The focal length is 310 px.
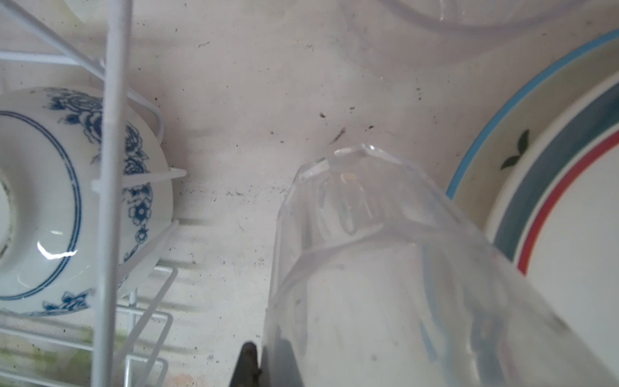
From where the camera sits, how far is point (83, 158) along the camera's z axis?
0.384ft

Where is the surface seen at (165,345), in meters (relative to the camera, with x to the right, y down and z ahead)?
(-0.094, 0.091, 0.190)

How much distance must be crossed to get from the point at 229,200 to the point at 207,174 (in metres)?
0.02

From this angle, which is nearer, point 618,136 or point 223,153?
point 618,136

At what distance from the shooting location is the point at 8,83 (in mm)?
176

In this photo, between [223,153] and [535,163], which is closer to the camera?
[535,163]

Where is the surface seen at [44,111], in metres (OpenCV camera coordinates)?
(-0.115, -0.033, 0.117)

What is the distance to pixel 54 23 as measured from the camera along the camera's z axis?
0.17m

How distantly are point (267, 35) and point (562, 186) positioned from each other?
0.16 metres

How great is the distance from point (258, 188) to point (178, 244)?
0.06m

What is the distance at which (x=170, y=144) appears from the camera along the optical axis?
179mm

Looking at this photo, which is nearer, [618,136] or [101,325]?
[101,325]

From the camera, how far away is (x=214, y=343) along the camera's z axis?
0.623 ft

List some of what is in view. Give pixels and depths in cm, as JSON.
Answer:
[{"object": "upturned blue-and-white floral bowl", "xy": [26, 202], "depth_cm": 10.5}]

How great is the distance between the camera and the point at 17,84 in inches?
6.92

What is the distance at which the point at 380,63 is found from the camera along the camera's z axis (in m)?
0.18

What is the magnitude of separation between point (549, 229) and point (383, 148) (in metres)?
0.08

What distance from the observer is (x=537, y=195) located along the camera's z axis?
0.467ft
